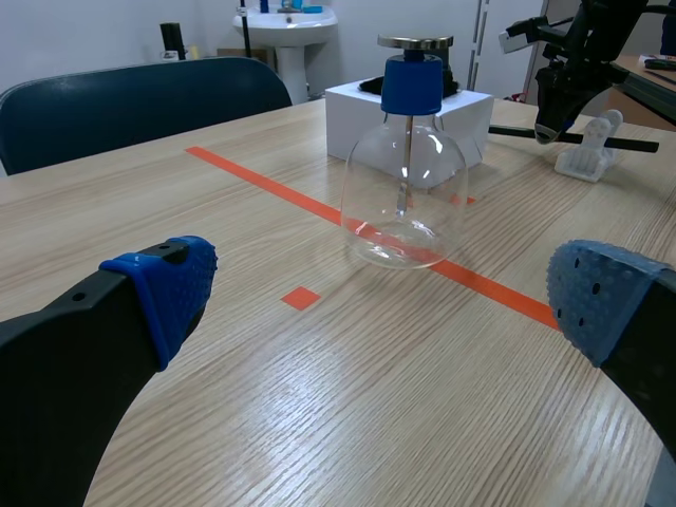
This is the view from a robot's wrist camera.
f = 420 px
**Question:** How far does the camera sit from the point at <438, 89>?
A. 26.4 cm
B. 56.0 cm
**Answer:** A. 26.4 cm

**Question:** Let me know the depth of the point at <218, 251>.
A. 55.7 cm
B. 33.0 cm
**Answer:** B. 33.0 cm

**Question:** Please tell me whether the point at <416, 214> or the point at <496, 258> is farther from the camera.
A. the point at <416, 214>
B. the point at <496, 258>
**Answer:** B. the point at <496, 258>

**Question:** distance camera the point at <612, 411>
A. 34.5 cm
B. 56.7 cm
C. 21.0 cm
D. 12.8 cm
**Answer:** C. 21.0 cm

